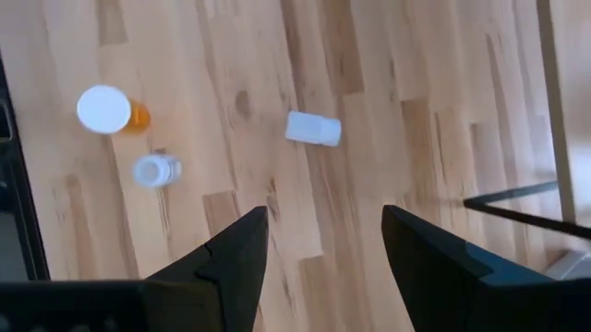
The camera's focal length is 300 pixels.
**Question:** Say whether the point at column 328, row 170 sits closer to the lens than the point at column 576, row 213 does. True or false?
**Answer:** False.

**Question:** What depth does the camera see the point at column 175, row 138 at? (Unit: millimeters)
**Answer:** Roughly 351 millimetres.

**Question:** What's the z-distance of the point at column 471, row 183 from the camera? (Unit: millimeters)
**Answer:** Roughly 410 millimetres.

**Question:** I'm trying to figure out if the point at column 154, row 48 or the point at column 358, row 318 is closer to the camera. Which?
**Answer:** The point at column 154, row 48.

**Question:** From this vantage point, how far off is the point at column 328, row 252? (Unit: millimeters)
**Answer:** Roughly 386 millimetres.

